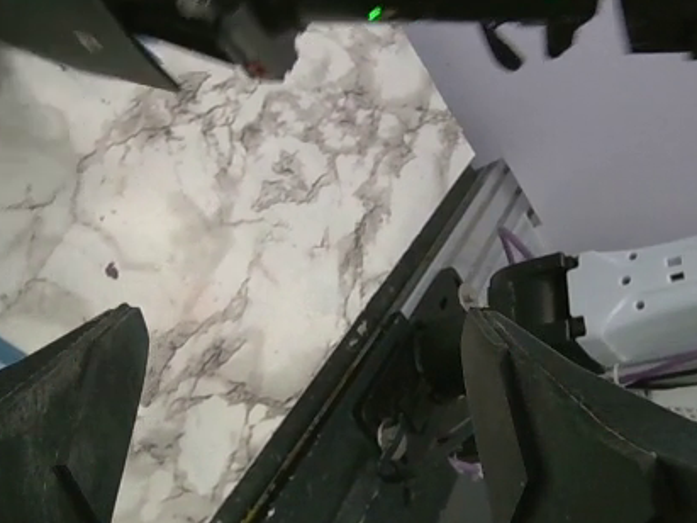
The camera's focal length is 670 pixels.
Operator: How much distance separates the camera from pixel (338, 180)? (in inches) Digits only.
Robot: 21.1
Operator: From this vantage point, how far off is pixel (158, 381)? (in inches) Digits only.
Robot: 14.4
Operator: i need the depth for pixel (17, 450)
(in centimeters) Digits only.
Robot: 8.8
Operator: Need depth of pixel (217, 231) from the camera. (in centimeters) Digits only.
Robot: 42.6
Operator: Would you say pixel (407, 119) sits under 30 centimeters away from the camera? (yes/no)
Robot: no
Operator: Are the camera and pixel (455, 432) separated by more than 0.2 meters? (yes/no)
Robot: yes
